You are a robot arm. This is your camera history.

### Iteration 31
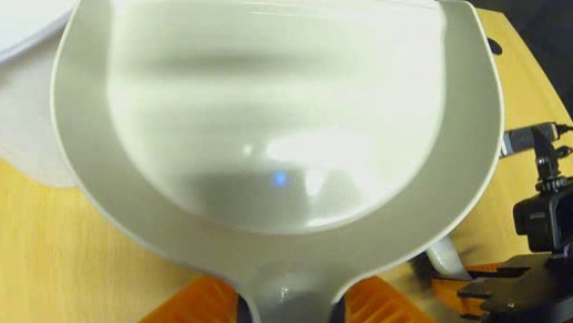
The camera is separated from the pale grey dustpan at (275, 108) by 157 mm.
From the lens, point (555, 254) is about 226 mm away.

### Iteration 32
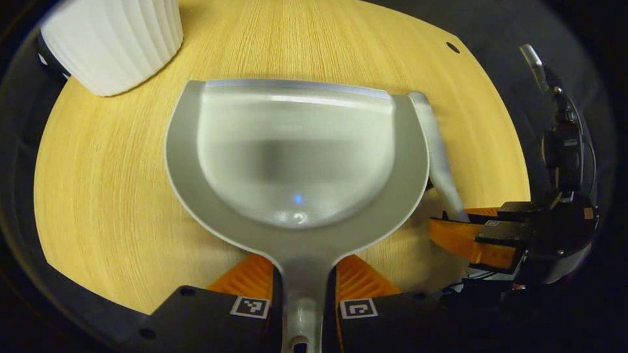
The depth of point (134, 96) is 152 mm.

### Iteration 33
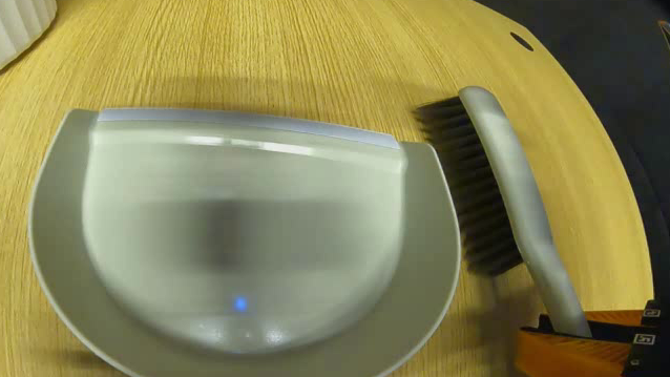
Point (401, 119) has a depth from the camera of 196 mm.
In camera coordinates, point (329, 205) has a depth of 165 mm.
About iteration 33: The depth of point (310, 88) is 181 mm.
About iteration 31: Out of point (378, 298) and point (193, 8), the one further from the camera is point (193, 8).
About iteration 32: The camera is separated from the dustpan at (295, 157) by 163 mm.
